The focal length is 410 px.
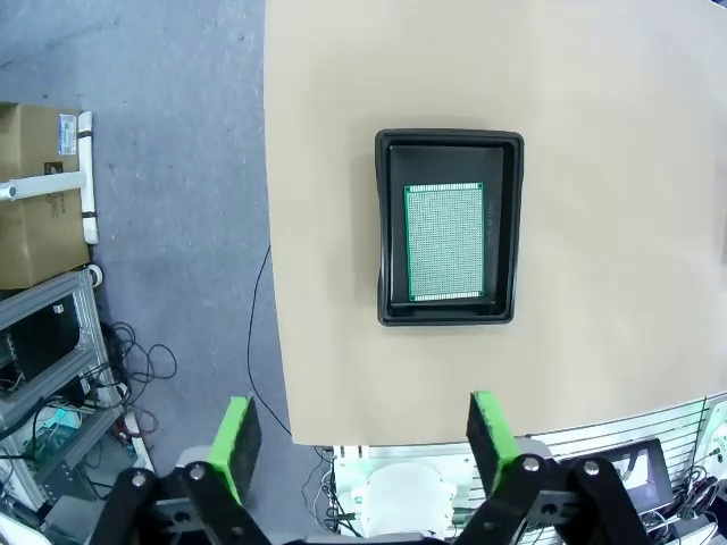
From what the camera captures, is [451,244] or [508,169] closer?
[508,169]

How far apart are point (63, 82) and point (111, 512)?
1711 mm

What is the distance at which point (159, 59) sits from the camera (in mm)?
1107

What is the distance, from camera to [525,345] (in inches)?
17.35

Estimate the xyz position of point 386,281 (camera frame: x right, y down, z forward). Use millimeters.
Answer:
(22, 3, 393)

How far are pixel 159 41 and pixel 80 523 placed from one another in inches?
91.72

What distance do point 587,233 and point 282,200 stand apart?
0.33 meters

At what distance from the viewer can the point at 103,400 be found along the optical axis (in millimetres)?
1299

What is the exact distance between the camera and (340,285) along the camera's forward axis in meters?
0.42

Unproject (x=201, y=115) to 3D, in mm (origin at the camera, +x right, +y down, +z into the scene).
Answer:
(-517, -517, 1163)

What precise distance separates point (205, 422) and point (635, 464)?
4.866ft

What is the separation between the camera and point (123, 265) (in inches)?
51.91

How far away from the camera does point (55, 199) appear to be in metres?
1.08

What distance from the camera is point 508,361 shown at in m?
0.45

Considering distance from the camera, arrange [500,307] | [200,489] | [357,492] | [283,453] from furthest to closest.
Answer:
[283,453]
[357,492]
[500,307]
[200,489]

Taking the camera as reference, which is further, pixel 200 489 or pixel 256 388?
pixel 256 388

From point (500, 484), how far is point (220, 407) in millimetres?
1566

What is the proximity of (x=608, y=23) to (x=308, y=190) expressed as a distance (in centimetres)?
39.2

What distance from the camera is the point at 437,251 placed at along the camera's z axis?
1.348 ft

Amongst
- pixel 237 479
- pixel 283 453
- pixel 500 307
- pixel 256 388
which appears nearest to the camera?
pixel 237 479

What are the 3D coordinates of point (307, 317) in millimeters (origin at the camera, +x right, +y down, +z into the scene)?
(-61, 43, 434)

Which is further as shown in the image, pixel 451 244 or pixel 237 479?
pixel 451 244

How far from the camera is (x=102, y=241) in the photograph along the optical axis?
4.254 feet
